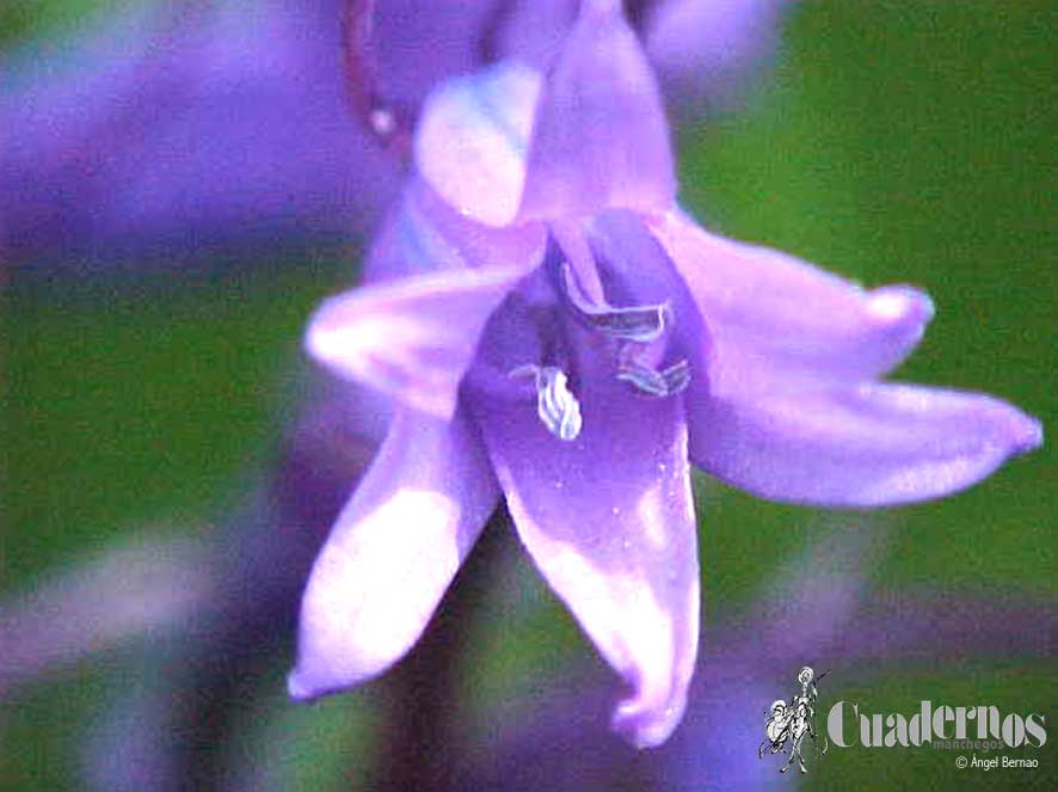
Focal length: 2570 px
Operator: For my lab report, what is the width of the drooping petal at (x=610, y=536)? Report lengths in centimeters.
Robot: Around 0.7 centimeters, I'd say.
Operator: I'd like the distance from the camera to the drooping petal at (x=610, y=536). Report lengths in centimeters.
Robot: 10.3 centimeters.
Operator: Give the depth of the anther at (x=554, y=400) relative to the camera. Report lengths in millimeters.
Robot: Approximately 101 millimeters.
